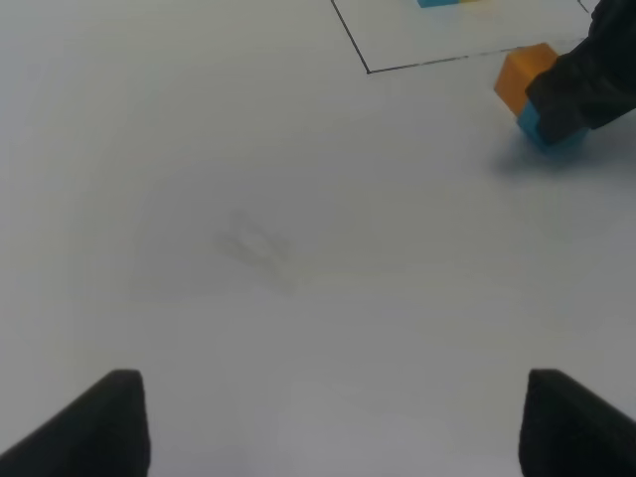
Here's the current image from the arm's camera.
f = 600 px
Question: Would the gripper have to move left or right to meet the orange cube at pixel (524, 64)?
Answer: Right.

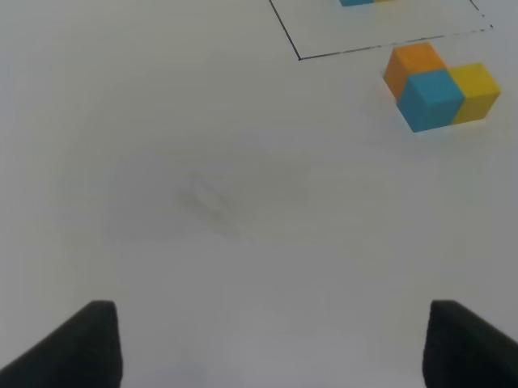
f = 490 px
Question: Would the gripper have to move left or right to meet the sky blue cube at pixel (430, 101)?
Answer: Right.

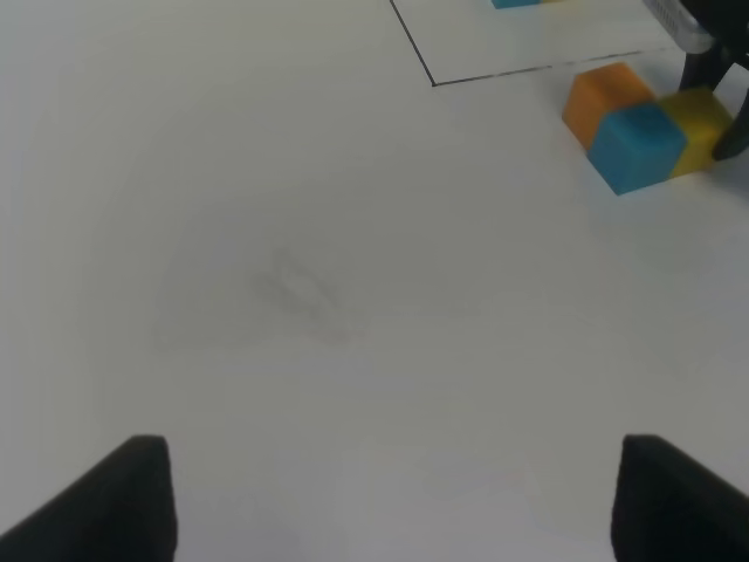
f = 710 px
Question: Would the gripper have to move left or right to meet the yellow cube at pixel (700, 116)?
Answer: Right.

